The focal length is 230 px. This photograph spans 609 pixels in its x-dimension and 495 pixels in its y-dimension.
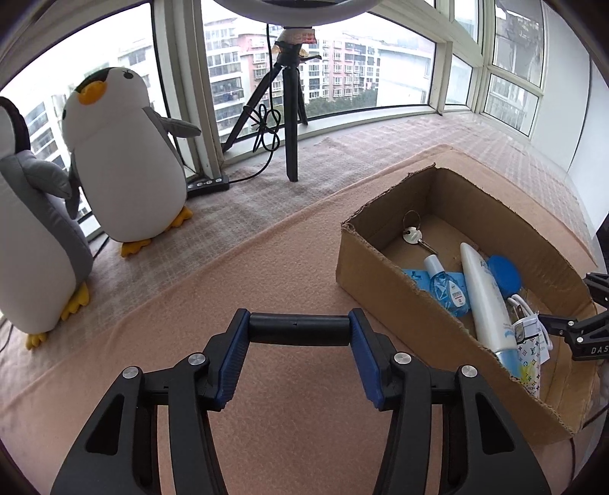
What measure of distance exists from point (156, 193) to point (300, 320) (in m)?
0.204

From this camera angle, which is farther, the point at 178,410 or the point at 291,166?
the point at 291,166

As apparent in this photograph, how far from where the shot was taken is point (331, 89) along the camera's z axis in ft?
1.380

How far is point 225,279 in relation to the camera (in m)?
0.199

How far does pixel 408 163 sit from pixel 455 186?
154 millimetres

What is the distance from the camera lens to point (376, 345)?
0.083 metres

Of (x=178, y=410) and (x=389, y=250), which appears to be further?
(x=389, y=250)

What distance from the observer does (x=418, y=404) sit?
5.1cm

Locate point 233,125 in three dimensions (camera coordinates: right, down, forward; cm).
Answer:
(-11.0, -21.3, 33.8)

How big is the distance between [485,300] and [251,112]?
356mm

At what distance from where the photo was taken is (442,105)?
65.6 centimetres

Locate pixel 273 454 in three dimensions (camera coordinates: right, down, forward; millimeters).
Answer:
(-17, 125, 106)

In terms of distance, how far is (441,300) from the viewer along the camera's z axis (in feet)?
0.481

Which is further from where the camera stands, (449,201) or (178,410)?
(449,201)

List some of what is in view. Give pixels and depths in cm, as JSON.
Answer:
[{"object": "cardboard box", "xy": [385, 274], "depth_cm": 12.9}, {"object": "peach cloth", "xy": [267, 267], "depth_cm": 20.7}, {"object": "tripod", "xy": [289, 114], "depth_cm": 26.7}]

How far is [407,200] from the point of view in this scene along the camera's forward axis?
200 millimetres

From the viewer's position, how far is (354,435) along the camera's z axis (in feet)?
0.372

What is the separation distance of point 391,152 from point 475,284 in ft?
1.023
